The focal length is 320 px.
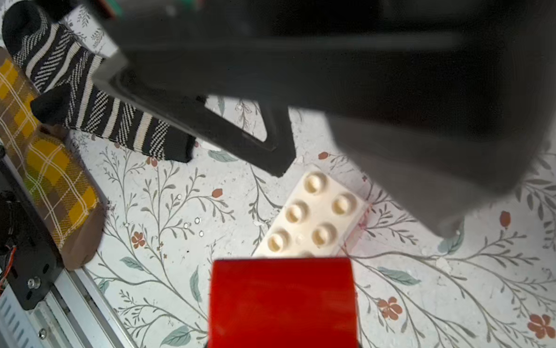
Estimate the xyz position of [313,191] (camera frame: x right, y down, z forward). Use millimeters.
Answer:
(17, 8, 149)

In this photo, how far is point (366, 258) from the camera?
23.3 cm

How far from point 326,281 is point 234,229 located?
0.212 m

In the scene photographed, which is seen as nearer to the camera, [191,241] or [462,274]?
[462,274]

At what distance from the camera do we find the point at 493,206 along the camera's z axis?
0.207 metres

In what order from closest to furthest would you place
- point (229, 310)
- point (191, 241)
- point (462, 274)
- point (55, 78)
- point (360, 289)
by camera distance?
point (229, 310), point (462, 274), point (360, 289), point (191, 241), point (55, 78)

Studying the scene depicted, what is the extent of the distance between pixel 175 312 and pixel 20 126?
0.298 meters

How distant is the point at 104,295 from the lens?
31.9 centimetres

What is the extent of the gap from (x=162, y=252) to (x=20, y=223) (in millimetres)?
190

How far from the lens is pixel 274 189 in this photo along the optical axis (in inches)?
10.50

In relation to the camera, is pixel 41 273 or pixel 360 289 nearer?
pixel 360 289

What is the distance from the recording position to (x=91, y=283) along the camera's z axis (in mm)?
326

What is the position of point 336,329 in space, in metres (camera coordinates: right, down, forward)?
(0.013, 0.031, 0.067)

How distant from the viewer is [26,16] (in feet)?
1.300

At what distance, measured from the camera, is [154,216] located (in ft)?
1.013

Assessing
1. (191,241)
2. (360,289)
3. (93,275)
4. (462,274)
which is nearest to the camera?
(462,274)

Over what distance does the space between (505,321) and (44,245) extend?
422 millimetres

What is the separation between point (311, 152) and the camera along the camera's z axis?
258 mm

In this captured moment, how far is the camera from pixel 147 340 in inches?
11.58

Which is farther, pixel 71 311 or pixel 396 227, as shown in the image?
pixel 71 311

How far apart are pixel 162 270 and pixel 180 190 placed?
0.072 m

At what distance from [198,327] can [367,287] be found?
151 mm

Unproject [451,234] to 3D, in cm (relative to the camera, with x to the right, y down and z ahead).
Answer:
(11.9, 3.9, 21.4)
